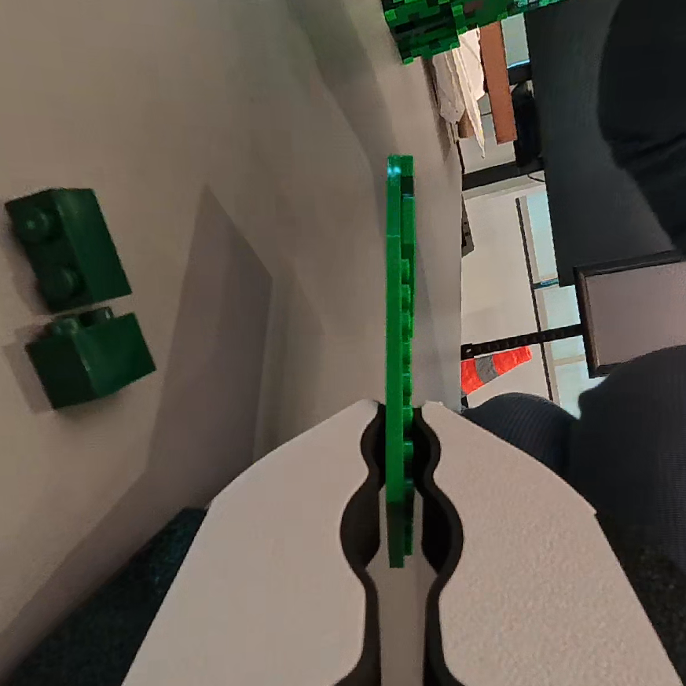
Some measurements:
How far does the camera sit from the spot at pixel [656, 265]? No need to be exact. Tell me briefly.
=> The estimated depth of the spot at pixel [656, 265] from the camera is 52 inches.
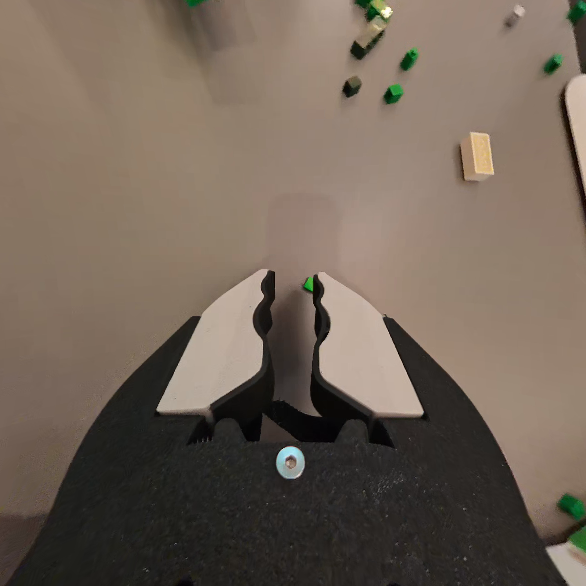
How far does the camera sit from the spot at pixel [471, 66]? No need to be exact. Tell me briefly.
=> The estimated depth of the spot at pixel [471, 66] from the camera is 8 inches.
